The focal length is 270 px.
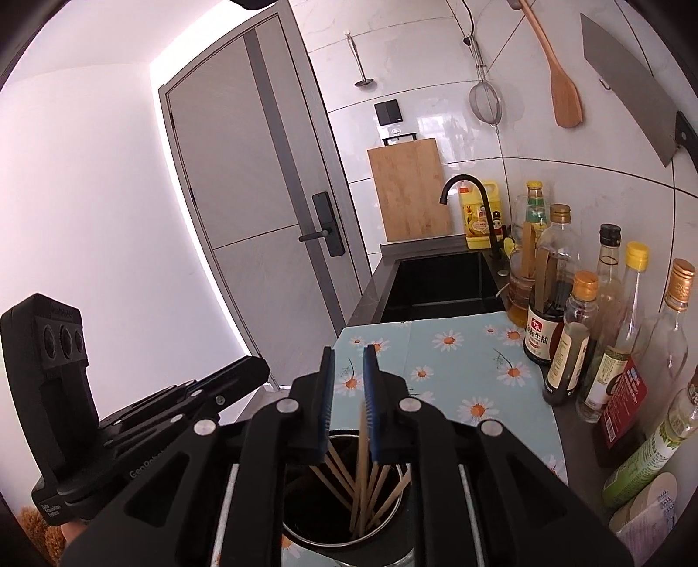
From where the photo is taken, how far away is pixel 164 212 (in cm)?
117.9

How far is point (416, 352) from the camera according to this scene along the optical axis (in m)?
0.499

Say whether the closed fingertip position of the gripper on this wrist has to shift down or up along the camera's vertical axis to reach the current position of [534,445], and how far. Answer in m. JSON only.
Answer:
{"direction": "down", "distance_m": 0.168}

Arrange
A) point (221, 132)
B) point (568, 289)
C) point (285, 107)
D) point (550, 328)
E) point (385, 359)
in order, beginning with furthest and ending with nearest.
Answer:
point (221, 132)
point (285, 107)
point (385, 359)
point (550, 328)
point (568, 289)

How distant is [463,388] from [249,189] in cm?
117.3

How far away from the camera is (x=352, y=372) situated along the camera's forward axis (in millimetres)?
501

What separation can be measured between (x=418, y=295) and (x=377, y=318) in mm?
392

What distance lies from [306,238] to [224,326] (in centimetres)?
85.2

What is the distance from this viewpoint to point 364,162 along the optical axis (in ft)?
3.023

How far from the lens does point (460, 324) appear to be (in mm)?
532

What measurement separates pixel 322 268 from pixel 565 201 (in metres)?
1.002

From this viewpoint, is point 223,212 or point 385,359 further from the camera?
point 223,212

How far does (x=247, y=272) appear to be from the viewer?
1368 mm

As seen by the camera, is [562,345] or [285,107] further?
[285,107]

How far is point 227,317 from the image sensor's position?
156.5 cm

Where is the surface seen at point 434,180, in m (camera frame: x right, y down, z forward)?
(0.310, -0.384, 0.859)

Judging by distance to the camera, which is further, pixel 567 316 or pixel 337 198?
pixel 337 198

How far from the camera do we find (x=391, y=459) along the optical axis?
2.64 inches

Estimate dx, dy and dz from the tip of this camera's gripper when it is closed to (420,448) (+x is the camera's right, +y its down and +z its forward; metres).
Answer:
(0.018, 0.006, -0.069)

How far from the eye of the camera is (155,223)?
1130 mm

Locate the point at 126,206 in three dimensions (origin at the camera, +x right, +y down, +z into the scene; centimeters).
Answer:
(-109.9, -41.4, 95.4)

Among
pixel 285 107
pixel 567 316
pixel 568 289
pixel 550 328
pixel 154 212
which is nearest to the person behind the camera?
pixel 567 316

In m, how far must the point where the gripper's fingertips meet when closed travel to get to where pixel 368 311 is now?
0.574

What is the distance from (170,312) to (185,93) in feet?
3.937

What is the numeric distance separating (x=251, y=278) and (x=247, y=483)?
142.6 centimetres

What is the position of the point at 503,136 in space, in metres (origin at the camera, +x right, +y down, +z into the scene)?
(0.514, -0.501, 0.664)

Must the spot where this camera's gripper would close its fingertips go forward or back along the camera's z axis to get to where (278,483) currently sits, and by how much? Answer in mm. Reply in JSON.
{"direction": "back", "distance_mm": 81}
